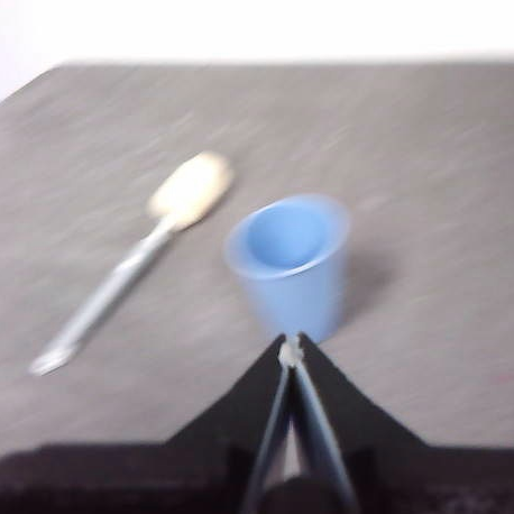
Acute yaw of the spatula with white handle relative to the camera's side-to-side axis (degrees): 56
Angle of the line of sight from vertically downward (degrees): 47
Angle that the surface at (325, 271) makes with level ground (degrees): 82
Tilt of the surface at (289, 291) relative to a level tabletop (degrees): 84
